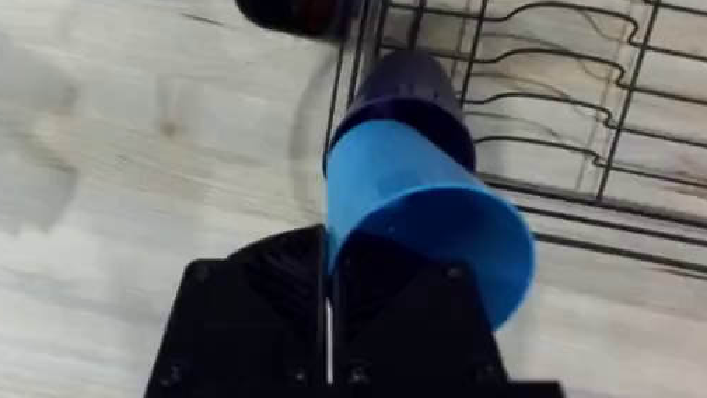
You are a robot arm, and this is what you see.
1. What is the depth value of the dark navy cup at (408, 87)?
25.3 cm
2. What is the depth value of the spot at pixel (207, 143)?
38.4 cm
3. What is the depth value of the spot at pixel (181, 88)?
37.5 cm
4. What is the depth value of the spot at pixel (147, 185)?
39.2 cm
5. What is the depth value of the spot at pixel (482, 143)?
38.0 cm
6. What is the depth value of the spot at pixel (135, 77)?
37.4 cm
